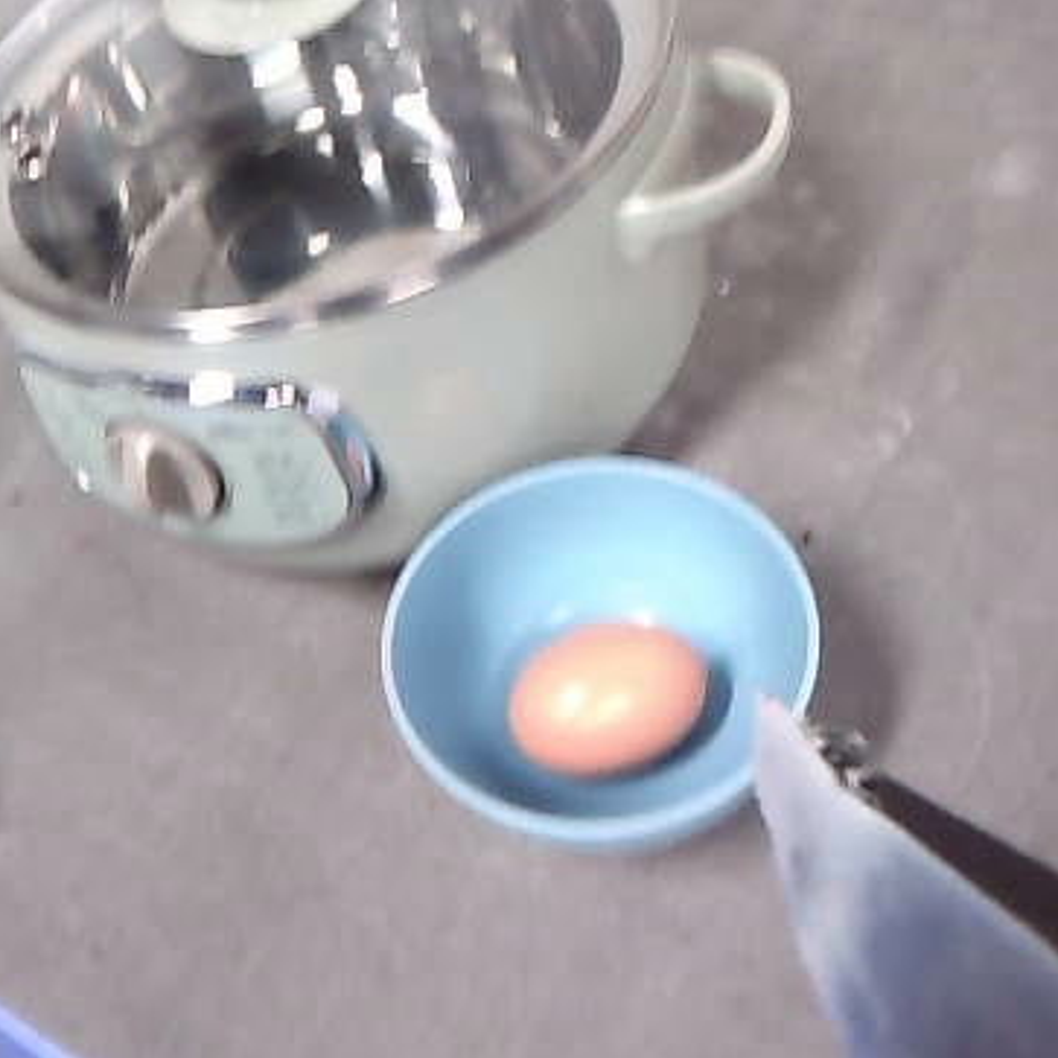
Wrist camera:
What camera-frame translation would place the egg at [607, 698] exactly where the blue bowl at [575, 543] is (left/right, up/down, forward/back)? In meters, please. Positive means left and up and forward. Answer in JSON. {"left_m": 0.003, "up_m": 0.043, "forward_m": 0.039}
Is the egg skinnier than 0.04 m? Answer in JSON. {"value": false}
